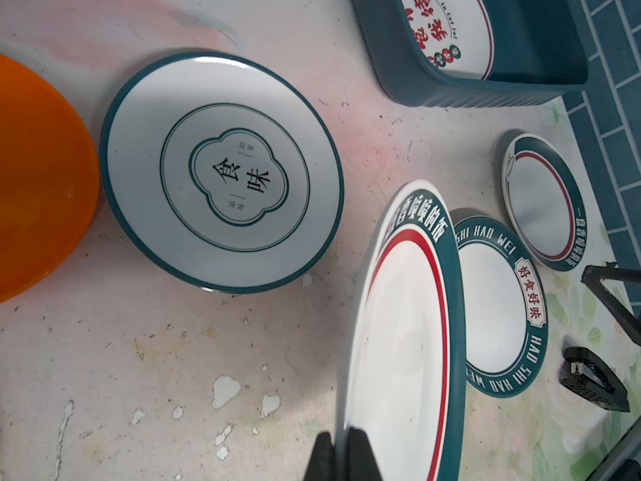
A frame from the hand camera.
<question>What's the camera's distance to the surface at column 240, row 417? Use metres.</question>
<answer>0.252</answer>
<question>please estimate depth for the surface at column 627, row 100
Use metres.</question>
<answer>0.549</answer>
<question>Distance of the surface at column 23, row 466 from the lens? Use metres.</question>
<answer>0.199</answer>
<question>How much further from the lens than the surface at column 327, row 476 is the surface at column 486, row 226? Use metres.</question>
<answer>0.316</answer>
<question>Please estimate how far the surface at column 85, row 341 lies from the surface at column 627, row 100. Use metres.</question>
<answer>0.780</answer>
<question>At what distance from the camera does the surface at column 193, row 3 appear? Use metres.</question>
<answer>0.304</answer>
<question>Tell me the distance from the viewpoint to the surface at column 85, row 341. Use metres.</question>
<answer>0.223</answer>
<question>Kindly provide the distance between the surface at column 193, row 3 and the surface at column 23, row 466. Use metres.</question>
<answer>0.326</answer>
